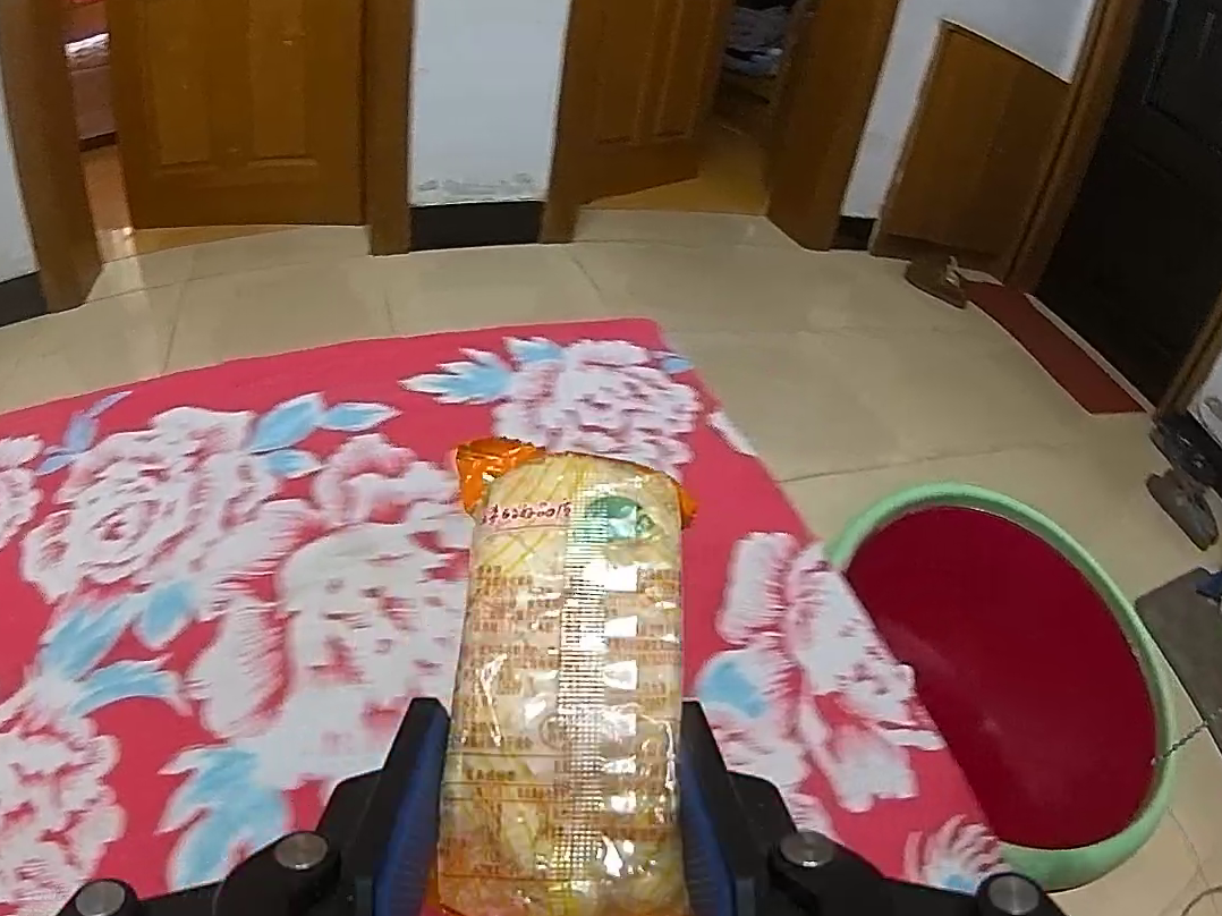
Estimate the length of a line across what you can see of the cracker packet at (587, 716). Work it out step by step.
Actual span: about 3.7 cm
Edge pixels: (454, 721), (680, 713)
Span in the image = sqrt((680 - 454)^2 + (721 - 713)^2) = 226 px
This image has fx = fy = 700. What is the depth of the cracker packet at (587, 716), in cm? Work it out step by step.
Depth = focal length * actual span / span in the image = 700 * 3.7 / 226 = 11.5 cm
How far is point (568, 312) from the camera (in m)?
1.51
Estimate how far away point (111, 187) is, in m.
1.84
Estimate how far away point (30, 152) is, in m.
1.07
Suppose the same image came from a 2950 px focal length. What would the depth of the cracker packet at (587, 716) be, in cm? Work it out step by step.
Depth = focal length * actual span / span in the image = 2950 * 3.7 / 226 = 48.3 cm
